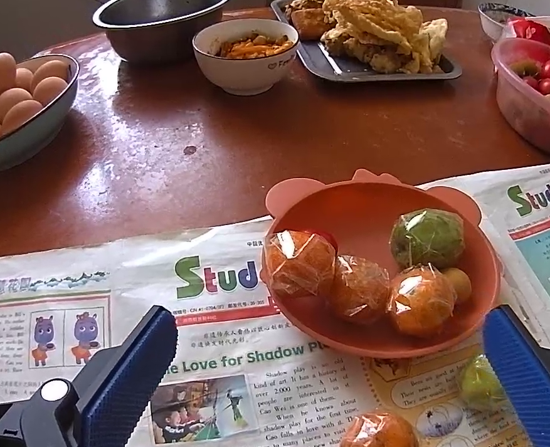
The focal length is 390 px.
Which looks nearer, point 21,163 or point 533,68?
point 21,163

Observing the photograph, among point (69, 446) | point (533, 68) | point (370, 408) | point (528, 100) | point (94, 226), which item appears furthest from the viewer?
point (533, 68)

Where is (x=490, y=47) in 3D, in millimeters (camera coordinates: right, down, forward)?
(352, -295, 526)

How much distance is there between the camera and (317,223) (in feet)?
0.893

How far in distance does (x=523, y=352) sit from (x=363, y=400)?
0.143m

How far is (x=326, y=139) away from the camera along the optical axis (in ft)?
1.169

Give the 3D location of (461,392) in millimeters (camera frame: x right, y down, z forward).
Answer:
(103, 98, 187)

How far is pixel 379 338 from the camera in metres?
0.214

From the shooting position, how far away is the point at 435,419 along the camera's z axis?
194mm

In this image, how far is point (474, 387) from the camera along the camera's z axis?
0.179 m

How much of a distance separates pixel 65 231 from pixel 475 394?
0.315 metres

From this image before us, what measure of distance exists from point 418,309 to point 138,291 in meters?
0.178

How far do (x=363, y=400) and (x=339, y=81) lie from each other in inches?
12.64

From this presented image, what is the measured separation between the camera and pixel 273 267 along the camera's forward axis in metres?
0.215

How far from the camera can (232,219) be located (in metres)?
0.295

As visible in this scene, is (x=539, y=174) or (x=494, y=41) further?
(x=494, y=41)

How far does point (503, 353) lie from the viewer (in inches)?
3.59
